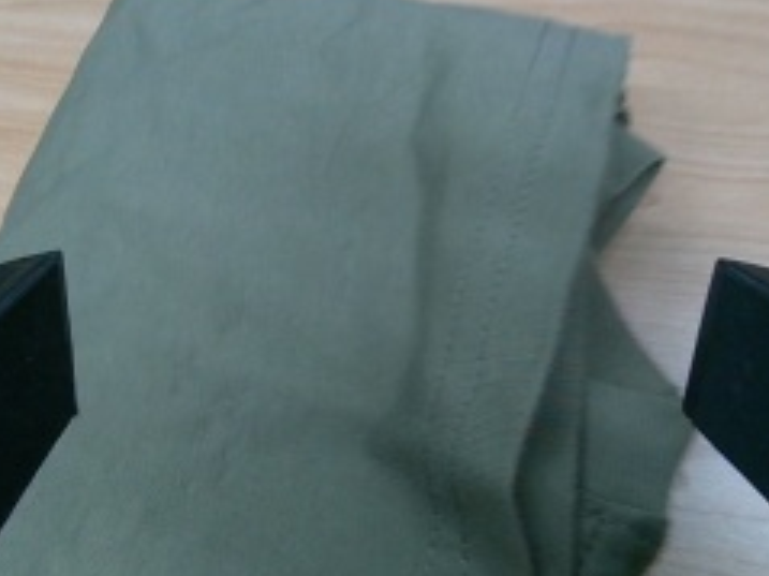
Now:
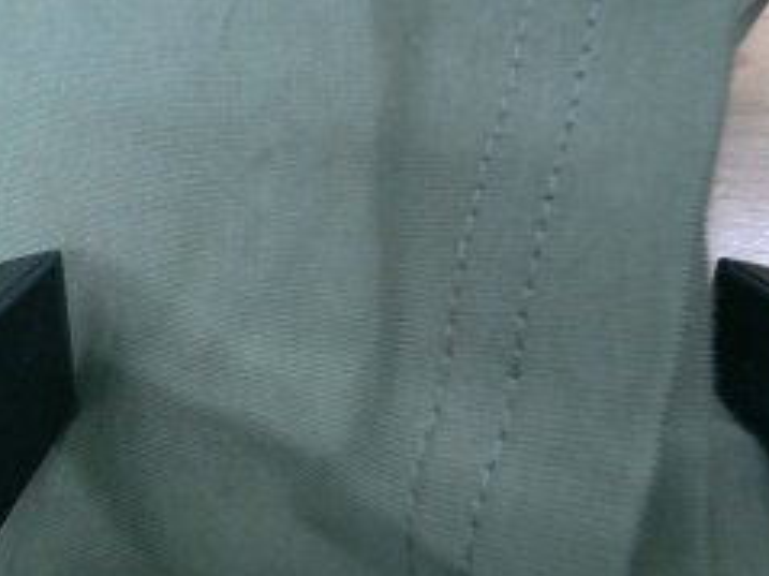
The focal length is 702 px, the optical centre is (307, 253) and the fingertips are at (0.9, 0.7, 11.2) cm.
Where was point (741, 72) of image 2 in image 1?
[651, 209]
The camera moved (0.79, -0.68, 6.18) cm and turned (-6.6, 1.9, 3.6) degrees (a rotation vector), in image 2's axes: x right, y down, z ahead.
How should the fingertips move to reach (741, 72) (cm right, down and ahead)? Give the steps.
In image 1: (651, 209)
Lens distortion: small
Without the rotation = (651, 209) rotated by (6.6, -1.9, -3.6) degrees = (622, 107)
Parallax in x = 622 - 741 = -119 px
Pixels from centre = 622 - 307 = 315 px
Depth = (focal length · move right - pixels from centre · move ahead) / parallax = (702 · 0.79 - 315 · 6.18) / (-119) = (554.58 - 1946.7) / (-119) = -1392.12 / (-119) = 11.7 cm
Right of the camera = (x - centre x) · depth / focal length = (741 - 307) · 11.7 / 702 = 7.2 cm
Down from the camera = (y - centre y) · depth / focal length = (72 - 253) · 11.7 / 702 = -3.0 cm
Offset = (right, down, depth) - fingertips = (7.2, -3.0, 11.7) - (0.9, 0.7, 11.2) = (6.3, -3.7, 0.5) cm
Between the fingers? no
